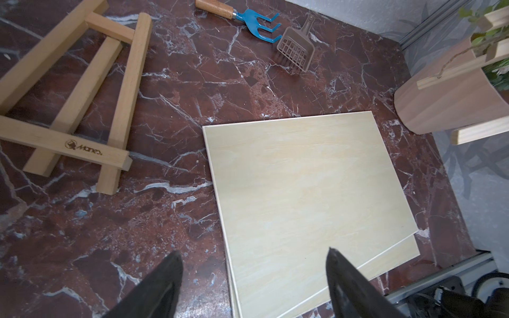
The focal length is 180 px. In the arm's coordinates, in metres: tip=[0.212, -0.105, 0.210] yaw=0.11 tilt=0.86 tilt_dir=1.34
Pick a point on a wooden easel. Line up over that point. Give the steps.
Wooden easel: at (52, 141)
Spot straight below the gripper: (205, 235)
Error right in the picture ≈ -0.181 m
Error up in the picture ≈ 0.098 m
Picture right, in the arm's axes = (cos(yaw), sin(yaw)) = (cos(0.11), sin(0.11)) = (0.994, 0.110)
Picture up, in the arm's axes = (-sin(yaw), cos(yaw)) = (-0.110, 0.994)
Move = error right · picture right + error up · picture up = -0.181 · (0.994, 0.110) + 0.098 · (-0.110, 0.994) = (-0.191, 0.078) m
Goal = tip + move = (0.212, -0.105) + (-0.191, 0.078) = (0.021, -0.027) m
Length of the move = √((-0.191)² + 0.078²) = 0.206 m
Lined up to begin with (within 0.02 m)? 0.206 ≥ 0.02, so no
